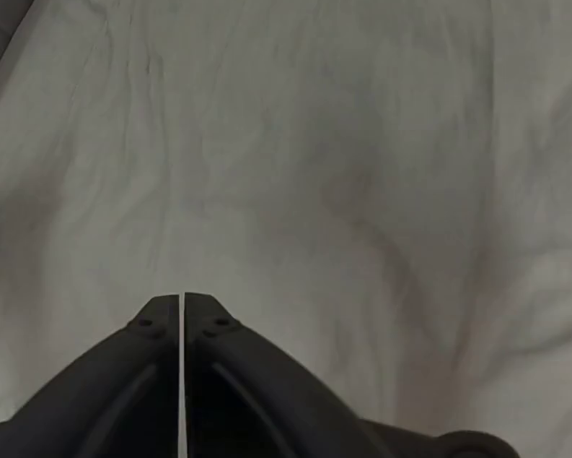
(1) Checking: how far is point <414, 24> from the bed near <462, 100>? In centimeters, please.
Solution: 7.0
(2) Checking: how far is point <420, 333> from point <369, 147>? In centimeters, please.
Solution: 11.1
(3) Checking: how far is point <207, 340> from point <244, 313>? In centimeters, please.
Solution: 16.2
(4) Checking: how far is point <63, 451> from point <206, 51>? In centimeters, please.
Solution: 36.2
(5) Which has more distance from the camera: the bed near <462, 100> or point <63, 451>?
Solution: bed near <462, 100>
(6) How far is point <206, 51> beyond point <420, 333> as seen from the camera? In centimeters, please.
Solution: 15.0
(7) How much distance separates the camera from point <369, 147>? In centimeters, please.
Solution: 24.5
